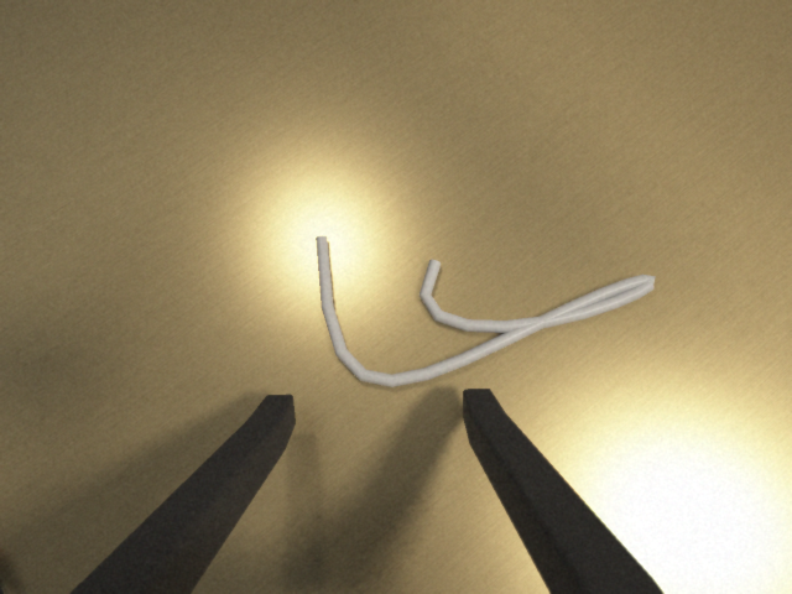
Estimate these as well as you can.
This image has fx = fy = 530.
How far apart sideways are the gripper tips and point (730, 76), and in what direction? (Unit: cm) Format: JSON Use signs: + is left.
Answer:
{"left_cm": -15.1}
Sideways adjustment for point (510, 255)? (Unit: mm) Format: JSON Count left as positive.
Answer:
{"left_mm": -51}
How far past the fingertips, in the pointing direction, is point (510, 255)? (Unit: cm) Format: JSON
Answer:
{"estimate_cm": 4.5}
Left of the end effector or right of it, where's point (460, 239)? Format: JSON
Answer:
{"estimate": "right"}
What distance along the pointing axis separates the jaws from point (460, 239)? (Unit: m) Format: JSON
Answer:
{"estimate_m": 0.050}
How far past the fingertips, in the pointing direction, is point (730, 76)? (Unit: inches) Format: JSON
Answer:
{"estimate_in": 3.4}
